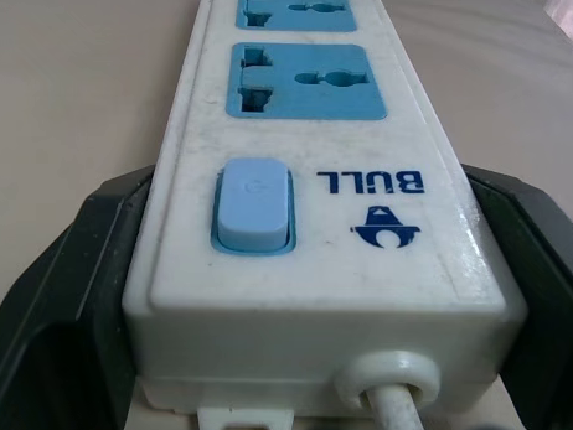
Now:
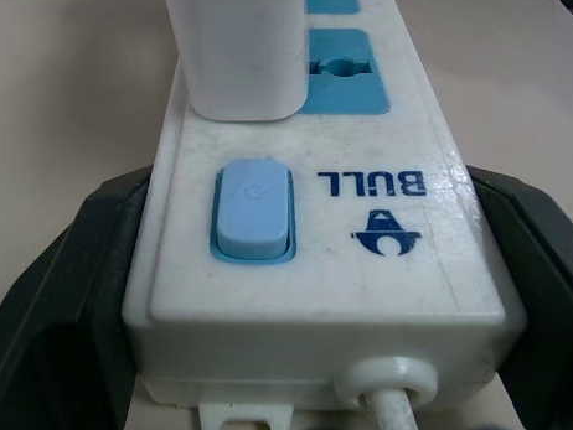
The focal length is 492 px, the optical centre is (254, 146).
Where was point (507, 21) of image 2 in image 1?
[514, 66]
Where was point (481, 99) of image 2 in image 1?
[485, 139]
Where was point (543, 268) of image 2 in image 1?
on the gripper
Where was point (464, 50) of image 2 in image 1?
[470, 90]
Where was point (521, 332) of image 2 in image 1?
on the gripper
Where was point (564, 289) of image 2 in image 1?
on the gripper
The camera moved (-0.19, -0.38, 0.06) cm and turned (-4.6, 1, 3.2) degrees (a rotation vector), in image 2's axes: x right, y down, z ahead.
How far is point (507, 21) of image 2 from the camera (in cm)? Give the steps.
Match in image 1: (514, 66)
Lens distortion: small
With the camera's turn undone = (514, 66) rotated by (4.6, -1, -3.2) degrees = (502, 11)
Shift in y = 11 - 21 = -10 px
Pixels from centre = 11 - 146 = -135 px
Depth = (focal length * move down - pixels from centre * move ahead) / shift = (492 * (-0.38) - (-135) * 0.06) / (-10) = (-186.96 - (-8.1)) / (-10) = -178.86 / (-10) = 17.9 cm
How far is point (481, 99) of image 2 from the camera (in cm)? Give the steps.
Match in image 1: (485, 139)
Lens distortion: small
With the camera's turn undone = (485, 139) rotated by (4.6, -1, -3.2) degrees = (474, 87)
Shift in y = 87 - 99 = -12 px
Pixels from centre = 87 - 146 = -59 px
Depth = (focal length * move down - pixels from centre * move ahead) / shift = (492 * (-0.38) - (-59) * 0.06) / (-12) = (-186.96 - (-3.54)) / (-12) = -183.42 / (-12) = 15.3 cm
